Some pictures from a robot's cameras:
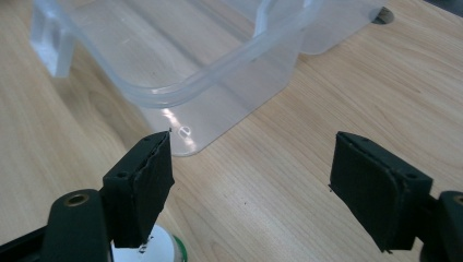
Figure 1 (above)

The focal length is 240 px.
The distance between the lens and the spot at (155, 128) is 0.246 m.
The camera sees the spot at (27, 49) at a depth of 0.306 m.
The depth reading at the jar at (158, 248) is 0.143 m.
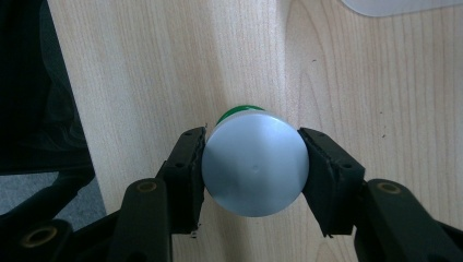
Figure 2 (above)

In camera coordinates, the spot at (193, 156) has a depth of 0.080 m.
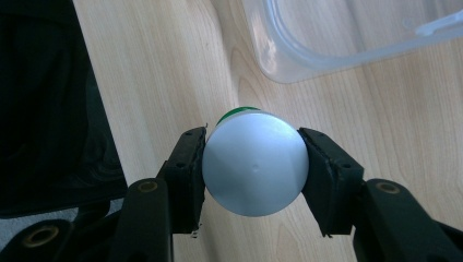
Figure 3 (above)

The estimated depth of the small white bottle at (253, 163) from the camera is 0.086 m.
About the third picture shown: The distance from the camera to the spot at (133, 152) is 0.226 m.
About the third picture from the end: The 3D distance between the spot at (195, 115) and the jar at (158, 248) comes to 0.142 m.
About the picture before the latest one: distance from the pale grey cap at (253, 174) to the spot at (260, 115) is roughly 0.022 m
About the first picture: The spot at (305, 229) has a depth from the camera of 0.198 m.
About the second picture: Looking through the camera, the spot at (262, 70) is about 0.133 m away.
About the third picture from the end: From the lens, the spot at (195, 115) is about 0.255 m away.
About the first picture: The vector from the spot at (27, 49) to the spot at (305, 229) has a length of 0.391 m.
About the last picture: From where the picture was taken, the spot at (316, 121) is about 0.227 m away.
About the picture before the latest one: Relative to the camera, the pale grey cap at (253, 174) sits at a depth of 0.085 m.
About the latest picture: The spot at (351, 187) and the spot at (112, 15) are 0.244 m apart.
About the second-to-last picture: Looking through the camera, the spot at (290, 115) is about 0.138 m away.
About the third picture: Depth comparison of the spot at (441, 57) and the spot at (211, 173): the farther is the spot at (441, 57).
